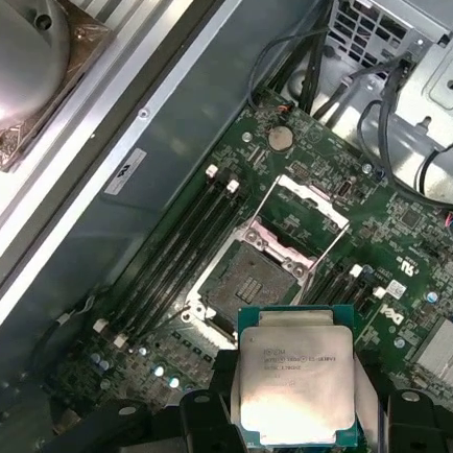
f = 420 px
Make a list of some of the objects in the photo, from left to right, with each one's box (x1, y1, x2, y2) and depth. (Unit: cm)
- black memory slot: [112, 184, 219, 323], 33.2 cm
- black memory slot: [126, 193, 230, 332], 33.3 cm
- black memory slot: [135, 199, 238, 335], 33.3 cm
- metal CPU socket: [239, 323, 355, 446], 15.1 cm
- black cable: [312, 58, 400, 120], 31.3 cm
- black cable: [416, 149, 442, 196], 34.0 cm

